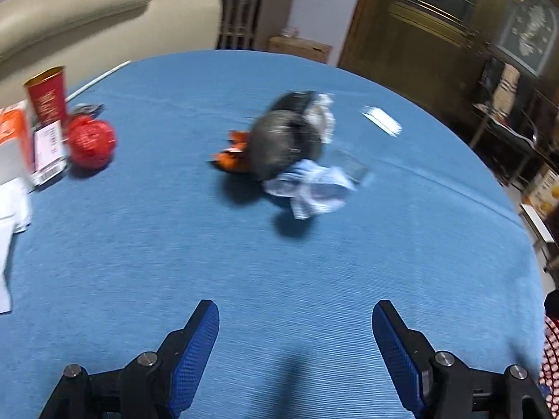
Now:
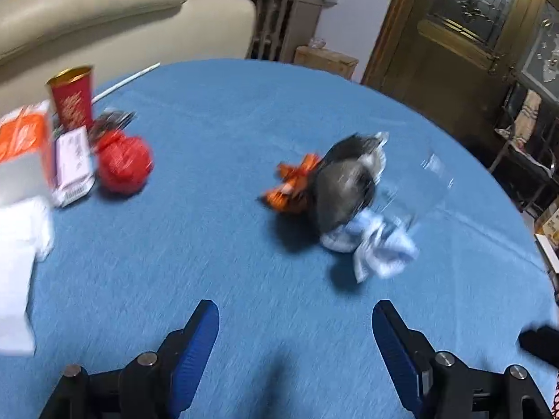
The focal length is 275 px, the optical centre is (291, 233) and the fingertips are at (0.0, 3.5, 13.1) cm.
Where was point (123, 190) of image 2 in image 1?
[89, 166]
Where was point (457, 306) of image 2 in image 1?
[416, 254]
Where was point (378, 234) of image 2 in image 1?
[317, 179]
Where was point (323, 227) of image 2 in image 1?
[262, 176]
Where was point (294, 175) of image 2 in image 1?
[243, 139]
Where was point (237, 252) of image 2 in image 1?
[188, 209]
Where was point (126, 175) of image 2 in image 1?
[91, 150]
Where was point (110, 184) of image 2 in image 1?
[78, 161]
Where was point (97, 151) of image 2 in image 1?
[67, 135]
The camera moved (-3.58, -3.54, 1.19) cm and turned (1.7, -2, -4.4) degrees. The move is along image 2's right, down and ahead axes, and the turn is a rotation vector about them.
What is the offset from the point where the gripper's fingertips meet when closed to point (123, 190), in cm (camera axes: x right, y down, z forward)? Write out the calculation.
Match in image 1: (89, 166)
Lens distortion: too large to triangulate
Depth by eye ~ 20.2 cm
Right of the camera ~ -14.5 cm
Down from the camera ~ -3.7 cm
Offset = (right, down, depth) - fingertips = (-14.5, -3.7, 20.2) - (0.0, 3.5, 13.1) = (-14.5, -7.2, 7.1) cm
Would closing now pinch that exact spot? no
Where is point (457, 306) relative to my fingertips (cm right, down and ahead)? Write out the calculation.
Match in image 1: (416, 254)
Lens distortion: too large to triangulate
Depth by eye ~ 22.5 cm
Right of the camera ~ 16.1 cm
Down from the camera ~ 7.1 cm
Offset = (right, down, depth) - fingertips = (16.1, 7.1, 22.5) - (0.0, 3.5, 13.1) = (16.1, 3.6, 9.4) cm
Would closing now pinch that exact spot? no
